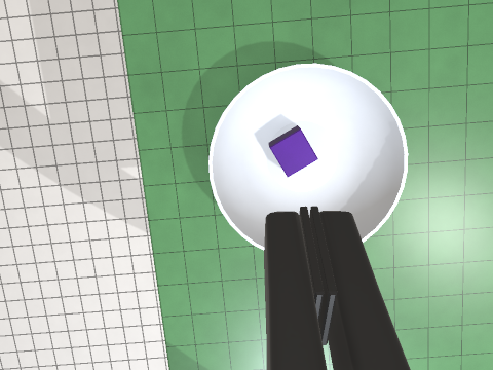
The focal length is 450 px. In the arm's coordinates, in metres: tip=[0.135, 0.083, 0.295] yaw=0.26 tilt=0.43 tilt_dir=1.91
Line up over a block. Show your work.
Block: pixel (293, 151)
Going straight down, the gripper lands at: (265, 115)
Offset right in the picture ≈ 0.023 m
Offset up in the picture ≈ -0.029 m
Picture right, in the arm's axes = (cos(yaw), sin(yaw)) = (cos(0.26), sin(0.26)) = (0.966, 0.257)
Picture up, in the arm's axes = (-sin(yaw), cos(yaw)) = (-0.257, 0.966)
Move = offset right · picture right + offset up · picture up = 0.023 · (0.966, 0.257) + (-0.029) · (-0.257, 0.966) = (0.030, -0.022) m
Goal = tip + move = (0.135, 0.083) + (0.030, -0.022) = (0.165, 0.061) m
Length of the move = √(0.030² + (-0.022)²) = 0.037 m
Lined up before the move (within 0.02 m)? 0.037 ≥ 0.02, so no
